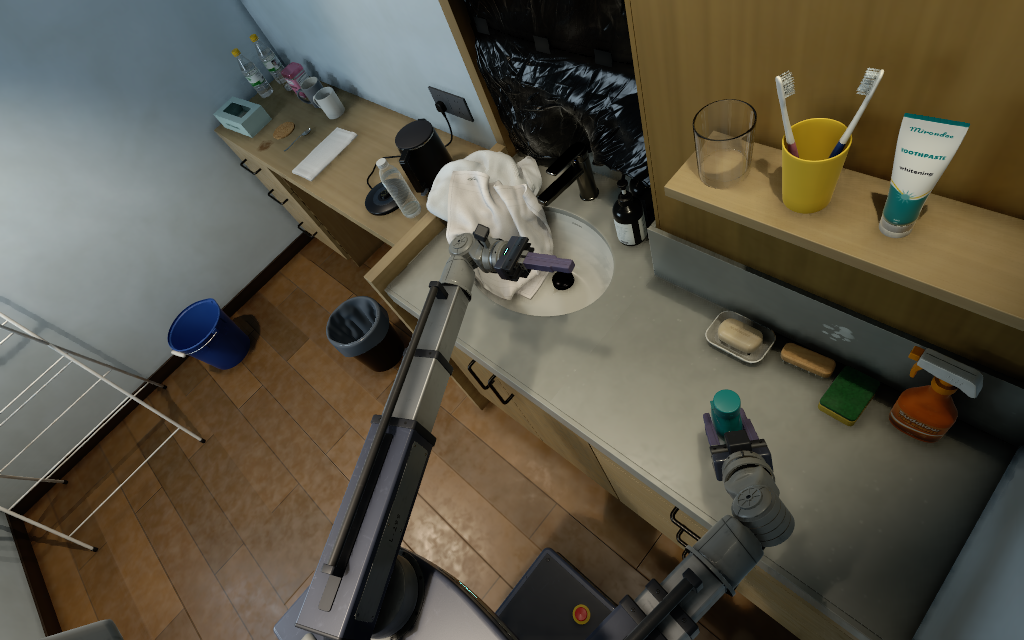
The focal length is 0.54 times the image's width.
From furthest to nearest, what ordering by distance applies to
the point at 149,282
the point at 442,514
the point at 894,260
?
the point at 149,282 > the point at 442,514 > the point at 894,260

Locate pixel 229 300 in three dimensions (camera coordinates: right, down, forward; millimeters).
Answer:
(-1470, -101, 2935)

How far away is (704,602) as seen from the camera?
0.691 meters

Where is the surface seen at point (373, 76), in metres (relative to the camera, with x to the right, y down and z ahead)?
(-0.500, -0.879, 2.037)

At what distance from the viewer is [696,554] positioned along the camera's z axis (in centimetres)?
71.6

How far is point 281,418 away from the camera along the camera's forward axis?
2.509 m

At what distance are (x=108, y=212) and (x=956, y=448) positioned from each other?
9.524 feet

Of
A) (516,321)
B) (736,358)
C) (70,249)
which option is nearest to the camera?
(736,358)

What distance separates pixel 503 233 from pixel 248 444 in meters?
1.665

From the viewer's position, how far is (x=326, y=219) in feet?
8.564

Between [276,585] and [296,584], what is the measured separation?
86 millimetres

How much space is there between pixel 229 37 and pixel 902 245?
8.658 feet

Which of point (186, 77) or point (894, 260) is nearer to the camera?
point (894, 260)

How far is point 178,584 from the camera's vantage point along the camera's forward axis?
2.223 m

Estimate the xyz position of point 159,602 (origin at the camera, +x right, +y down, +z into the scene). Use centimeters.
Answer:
(-137.9, 110.5, 220.6)

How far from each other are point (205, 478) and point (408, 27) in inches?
80.06

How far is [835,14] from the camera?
0.616 m

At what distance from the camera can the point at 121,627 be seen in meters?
2.198

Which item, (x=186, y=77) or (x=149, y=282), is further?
(x=149, y=282)

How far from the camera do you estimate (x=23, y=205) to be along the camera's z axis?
2156 millimetres

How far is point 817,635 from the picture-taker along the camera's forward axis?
126.1 centimetres

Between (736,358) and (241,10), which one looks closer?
(736,358)

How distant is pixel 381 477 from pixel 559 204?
91.4cm
